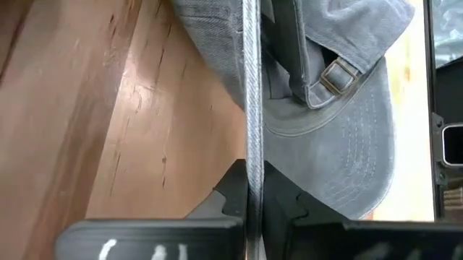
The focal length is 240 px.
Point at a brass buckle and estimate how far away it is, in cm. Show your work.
Location: (330, 86)
Edges: (328, 88), (347, 69)
Span in the image = sqrt((347 - 328)^2 + (88 - 69)^2) = 27 px
Actual span ≈ 1.9 cm
Depth = focal length * actual span / span in the image = 240 * 1.9 / 27 = 16.9 cm
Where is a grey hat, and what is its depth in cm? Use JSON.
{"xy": [328, 37], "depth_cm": 16.1}
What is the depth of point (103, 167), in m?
0.116
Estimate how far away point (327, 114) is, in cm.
16.7
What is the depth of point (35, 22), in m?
0.112
